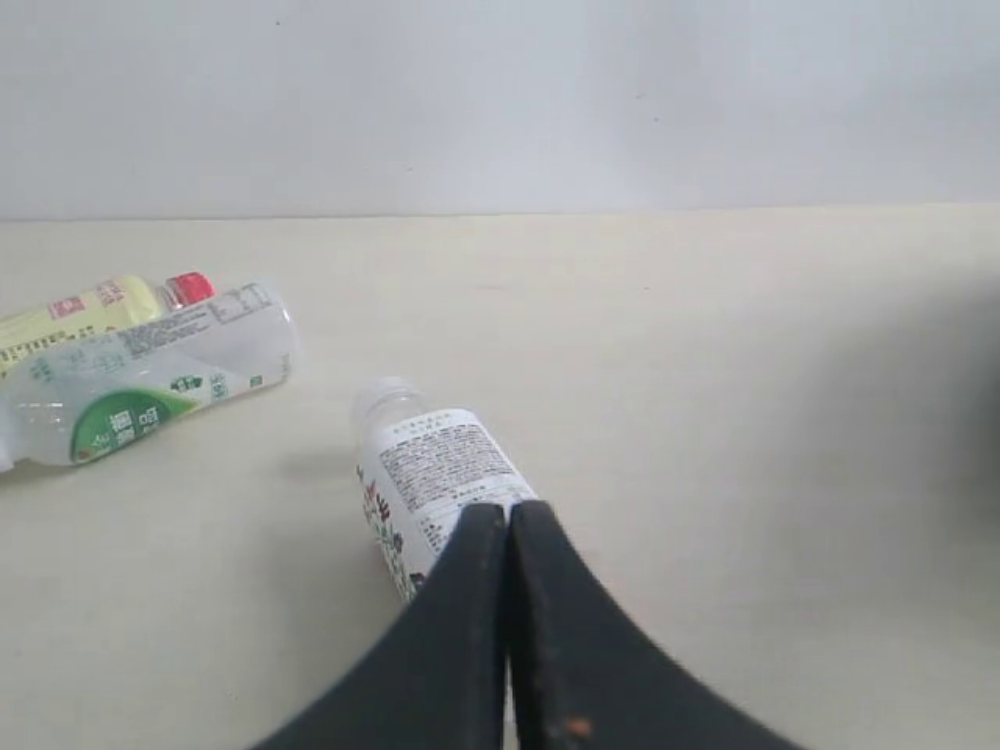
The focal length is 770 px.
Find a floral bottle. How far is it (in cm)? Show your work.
Position in the image: (414, 471)
Edges: (366, 515), (478, 422)
Apparent size = √((478 - 366)² + (515 - 422)²) = 146 px
Real size ≈ 6.3 cm
Depth = focal length · real size / apparent size = 770 · 6.3 / 146 = 33.2 cm
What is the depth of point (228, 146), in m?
0.67
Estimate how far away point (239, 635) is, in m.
0.33
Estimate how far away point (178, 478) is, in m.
0.41
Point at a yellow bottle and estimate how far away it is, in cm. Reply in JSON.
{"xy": [86, 310], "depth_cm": 45.3}
